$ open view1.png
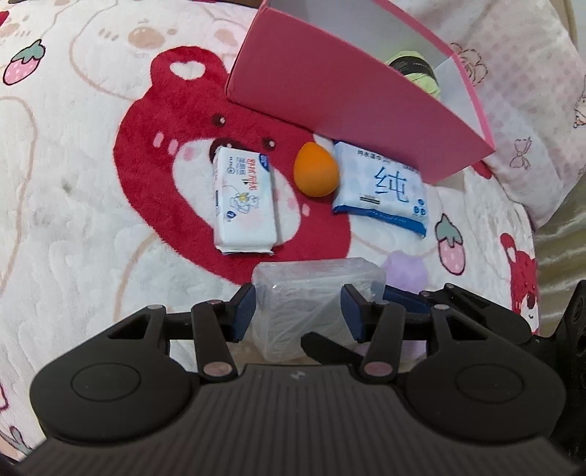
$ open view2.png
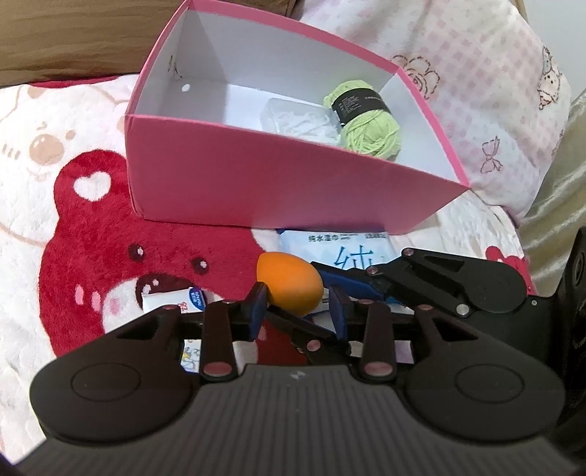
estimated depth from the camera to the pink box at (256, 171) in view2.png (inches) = 6.5
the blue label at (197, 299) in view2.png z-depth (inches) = 6.8
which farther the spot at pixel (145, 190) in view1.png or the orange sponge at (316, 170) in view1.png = orange sponge at (316, 170) in view1.png
